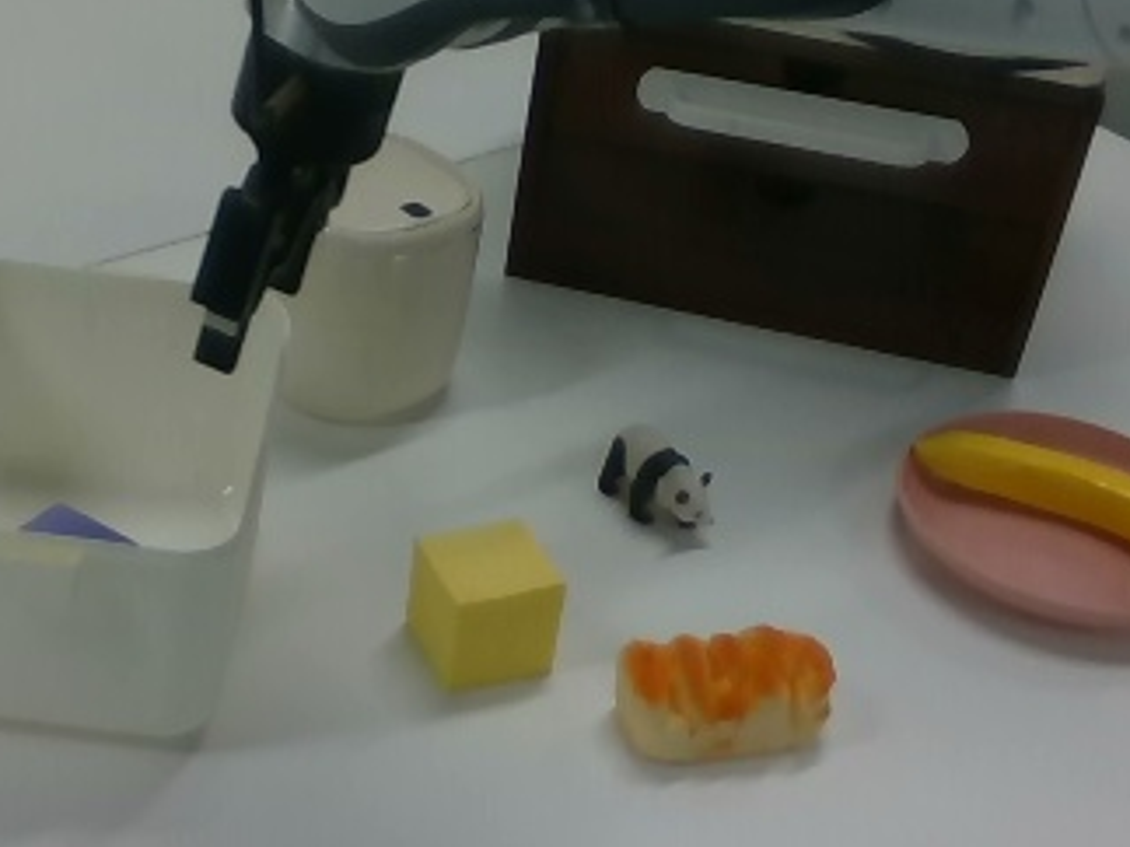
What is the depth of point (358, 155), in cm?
98.5
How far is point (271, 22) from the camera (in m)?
0.946
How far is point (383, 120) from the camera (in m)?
0.986
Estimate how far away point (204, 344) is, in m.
1.017
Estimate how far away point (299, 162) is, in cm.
97.8
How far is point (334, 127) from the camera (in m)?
0.969
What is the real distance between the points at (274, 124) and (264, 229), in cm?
5.0
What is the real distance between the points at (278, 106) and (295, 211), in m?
0.058
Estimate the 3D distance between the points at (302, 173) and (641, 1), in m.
0.285
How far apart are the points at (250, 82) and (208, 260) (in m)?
0.084
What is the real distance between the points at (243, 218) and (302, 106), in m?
0.057
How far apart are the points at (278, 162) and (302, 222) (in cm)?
3.7
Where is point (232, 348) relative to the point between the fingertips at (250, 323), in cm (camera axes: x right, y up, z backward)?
-0.6, -1.3, 5.0
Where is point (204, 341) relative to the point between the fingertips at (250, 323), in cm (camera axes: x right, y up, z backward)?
-1.9, -1.0, 5.5
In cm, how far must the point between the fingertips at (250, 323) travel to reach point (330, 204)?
7.3
